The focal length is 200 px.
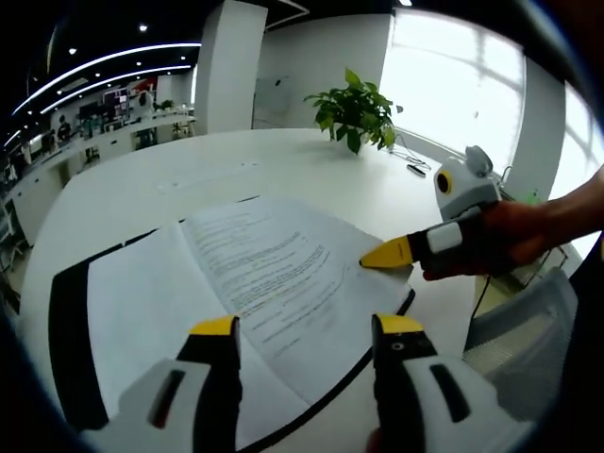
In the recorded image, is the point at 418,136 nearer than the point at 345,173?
No

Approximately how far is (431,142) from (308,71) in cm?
200.9

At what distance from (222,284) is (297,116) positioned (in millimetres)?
3091

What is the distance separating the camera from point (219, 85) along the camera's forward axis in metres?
1.964

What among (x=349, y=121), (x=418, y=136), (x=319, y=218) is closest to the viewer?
(x=319, y=218)

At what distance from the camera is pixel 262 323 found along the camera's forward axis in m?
0.169

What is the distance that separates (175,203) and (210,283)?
0.224m

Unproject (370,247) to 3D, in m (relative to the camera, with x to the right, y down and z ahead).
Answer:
(0.100, 0.032, 0.288)

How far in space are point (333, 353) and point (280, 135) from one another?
1.023 meters

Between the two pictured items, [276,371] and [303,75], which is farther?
[303,75]

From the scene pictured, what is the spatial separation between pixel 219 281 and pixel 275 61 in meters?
3.730

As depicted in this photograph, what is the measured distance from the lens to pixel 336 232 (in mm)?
310

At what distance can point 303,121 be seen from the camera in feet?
8.922

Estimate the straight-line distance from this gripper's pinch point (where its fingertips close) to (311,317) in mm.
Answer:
73

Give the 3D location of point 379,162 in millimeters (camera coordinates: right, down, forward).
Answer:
(329, -277, 790)

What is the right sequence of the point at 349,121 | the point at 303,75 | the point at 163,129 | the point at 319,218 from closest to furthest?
the point at 319,218, the point at 349,121, the point at 303,75, the point at 163,129

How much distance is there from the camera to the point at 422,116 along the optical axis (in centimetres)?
173.9

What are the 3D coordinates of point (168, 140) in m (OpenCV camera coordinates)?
(-3.204, -2.043, 3.568)

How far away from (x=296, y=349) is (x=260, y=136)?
3.121ft

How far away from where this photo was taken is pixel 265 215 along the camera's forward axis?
1.045 feet

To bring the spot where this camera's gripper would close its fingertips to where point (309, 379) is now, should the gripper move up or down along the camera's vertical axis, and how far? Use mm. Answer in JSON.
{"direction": "down", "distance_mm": 69}

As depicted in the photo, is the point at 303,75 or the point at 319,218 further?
the point at 303,75

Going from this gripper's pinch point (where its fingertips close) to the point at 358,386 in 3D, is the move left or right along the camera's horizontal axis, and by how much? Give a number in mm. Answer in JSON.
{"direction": "right", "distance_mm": 45}

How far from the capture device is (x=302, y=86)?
2.459 meters

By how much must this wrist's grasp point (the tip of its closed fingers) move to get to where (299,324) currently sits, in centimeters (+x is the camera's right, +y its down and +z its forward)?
(-0.8, 3.5, 5.9)

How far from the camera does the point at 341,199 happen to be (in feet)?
1.382

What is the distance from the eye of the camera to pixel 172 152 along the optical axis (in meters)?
0.600
